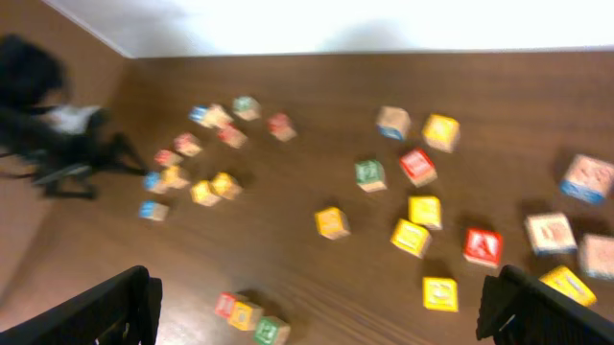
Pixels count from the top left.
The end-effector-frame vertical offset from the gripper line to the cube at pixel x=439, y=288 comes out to 6.9 inches down.
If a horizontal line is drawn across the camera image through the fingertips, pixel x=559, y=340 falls below it.
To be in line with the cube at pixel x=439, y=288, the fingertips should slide 5.5 inches to the right.
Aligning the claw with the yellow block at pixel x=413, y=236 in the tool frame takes 4.8 inches to the right and 5.6 inches down.
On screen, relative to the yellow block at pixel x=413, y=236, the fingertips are lower.
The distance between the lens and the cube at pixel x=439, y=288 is 12.7 inches.
